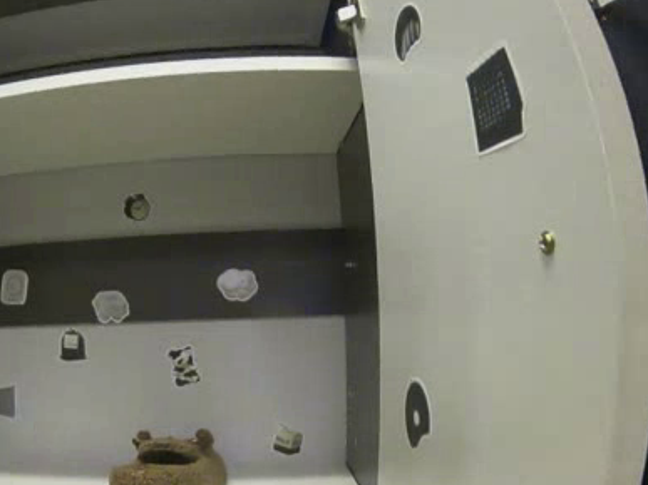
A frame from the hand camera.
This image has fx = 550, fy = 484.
[request] Work out how far pixel [637, 385] is from the camera's viewpoint.
[reply] Estimated at 13.3 cm.
[request] closest to cam between pixel [392, 94] and pixel [141, 20]?
[reply] That would be pixel [392, 94].
[request] Is the camera closer to pixel [51, 218] than to pixel [315, 109]? Reply YES or NO.
[reply] NO.
